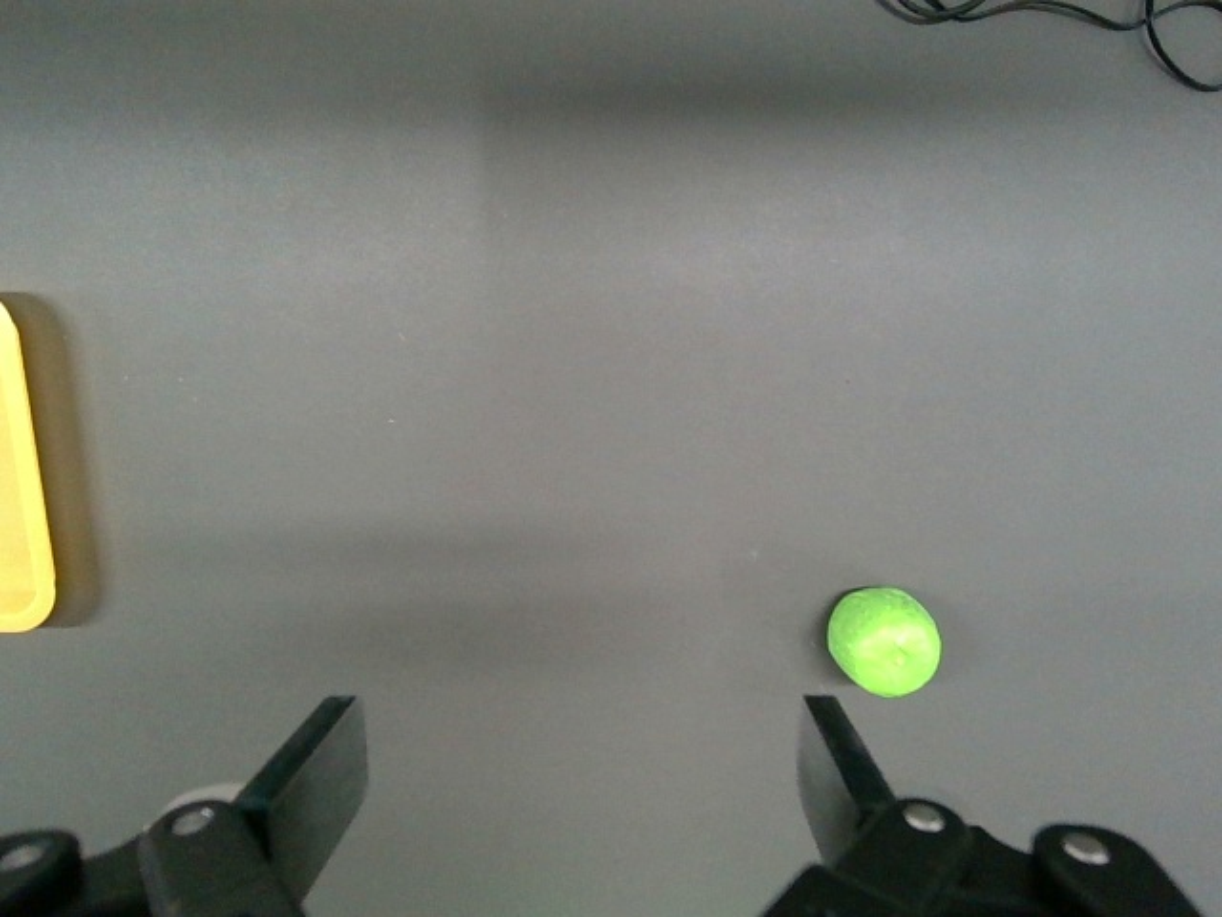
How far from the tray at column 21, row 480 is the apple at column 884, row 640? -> 640 mm
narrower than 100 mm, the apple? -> yes
